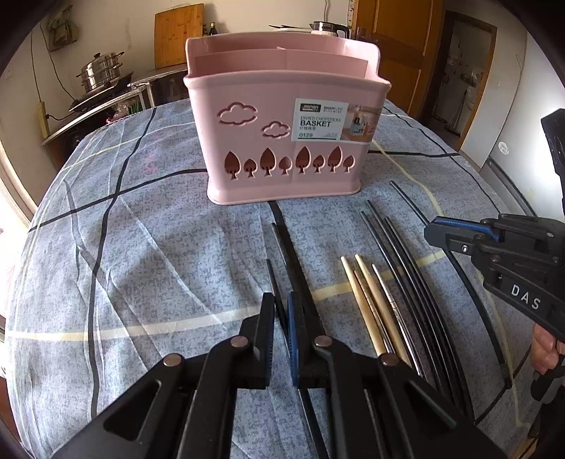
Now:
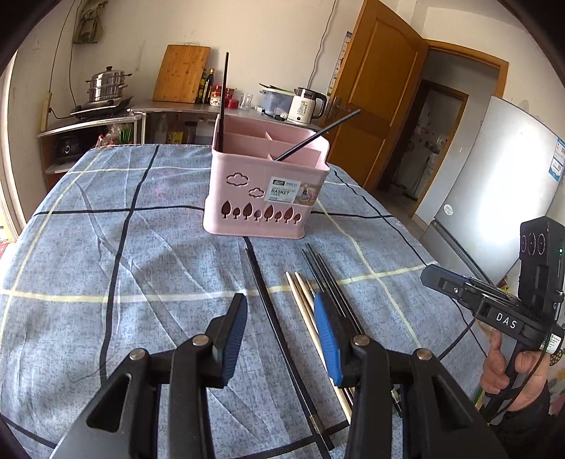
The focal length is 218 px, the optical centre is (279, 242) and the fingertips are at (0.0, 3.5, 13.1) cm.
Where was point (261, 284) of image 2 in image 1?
[300, 287]
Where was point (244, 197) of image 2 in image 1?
[256, 140]
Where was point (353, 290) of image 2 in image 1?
[439, 275]
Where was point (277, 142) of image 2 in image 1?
[295, 50]
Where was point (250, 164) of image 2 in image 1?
[253, 85]
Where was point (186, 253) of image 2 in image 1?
[178, 247]
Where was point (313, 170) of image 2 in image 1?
[365, 83]
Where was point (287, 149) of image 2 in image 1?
[314, 59]
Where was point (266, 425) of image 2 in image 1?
out of view
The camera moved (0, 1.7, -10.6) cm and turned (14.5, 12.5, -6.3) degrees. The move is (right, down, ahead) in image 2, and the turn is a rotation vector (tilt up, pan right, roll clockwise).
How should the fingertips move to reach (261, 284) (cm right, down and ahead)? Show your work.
In image 1: (300, 287)
Lens distortion: small
Corrected for the turn = (300, 287) rotated by (-14.5, -12.5, 6.3) degrees = (243, 349)
Parallax in y = 349 - 284 = 65 px
Pixels from centre = 349 - 242 = 107 px
Depth = (focal length · move down - pixels from centre · move ahead) / parallax = (218 · 1.7 - 107 · (-10.6)) / 65 = (370.6 - (-1134.2)) / 65 = 1504.8 / 65 = 23.2 cm
Right of the camera = (x - centre x) · depth / focal length = (261 - 279) · 23.2 / 218 = -1.9 cm
Down from the camera = (y - centre y) · depth / focal length = (284 - 242) · 23.2 / 218 = 4.5 cm
Offset = (right, down, depth) - fingertips = (-1.9, 4.5, 23.2) - (0.0, 3.5, 13.1) = (-1.9, 1.0, 10.1) cm
Between the fingers? no
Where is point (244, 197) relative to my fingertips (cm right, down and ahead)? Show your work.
In image 1: (256, 140)
Lens distortion: small
Corrected for the turn = (256, 140) rotated by (-14.5, -12.5, 6.3) degrees = (218, 194)
Parallax in x = 218 - 244 = -26 px
Pixels from centre = 218 - 279 = -61 px
Depth = (focal length · move right - pixels from centre · move ahead) / parallax = (218 · 0 - (-61) · (-10.6)) / (-26) = (0 - 646.6) / (-26) = -646.6 / (-26) = 24.9 cm
Right of the camera ≈ -4.1 cm
Down from the camera ≈ -5.3 cm
Offset = (right, down, depth) - fingertips = (-4.1, -5.3, 24.9) - (0.0, 3.5, 13.1) = (-4.1, -8.8, 11.8) cm
Between the fingers? no
